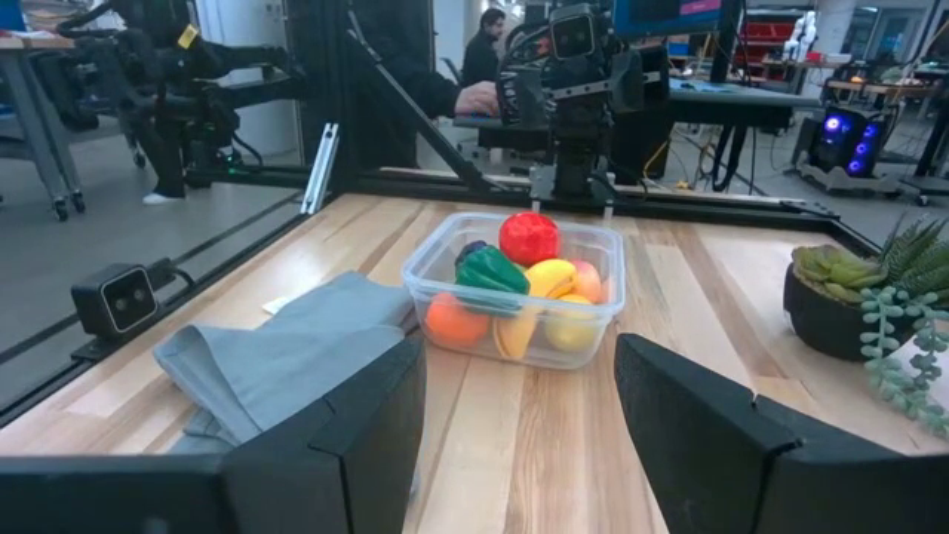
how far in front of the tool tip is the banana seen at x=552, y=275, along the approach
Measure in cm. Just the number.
27.0

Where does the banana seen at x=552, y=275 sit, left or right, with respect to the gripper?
right

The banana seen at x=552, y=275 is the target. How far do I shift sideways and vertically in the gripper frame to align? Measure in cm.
right by 5.1 and down by 8.6

